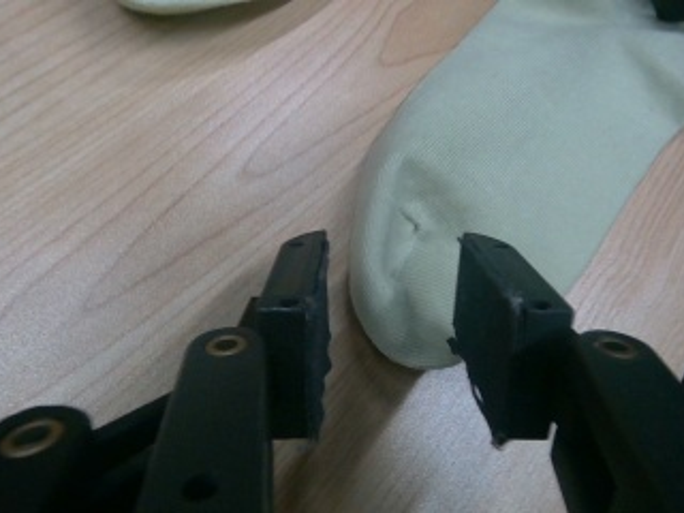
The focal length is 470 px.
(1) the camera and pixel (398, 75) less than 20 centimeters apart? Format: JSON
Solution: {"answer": true}
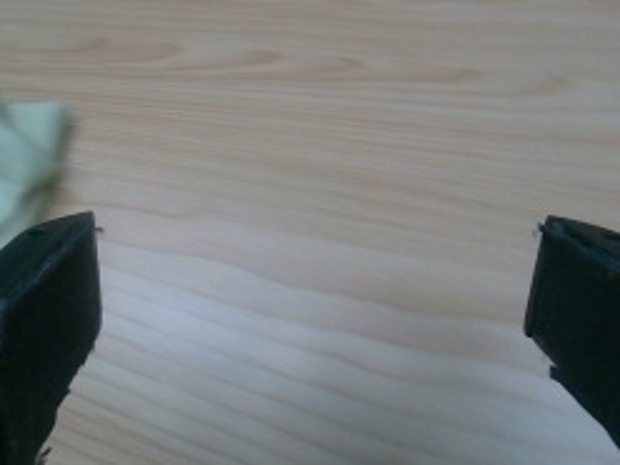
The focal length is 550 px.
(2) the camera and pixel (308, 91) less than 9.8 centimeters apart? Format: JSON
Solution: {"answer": false}
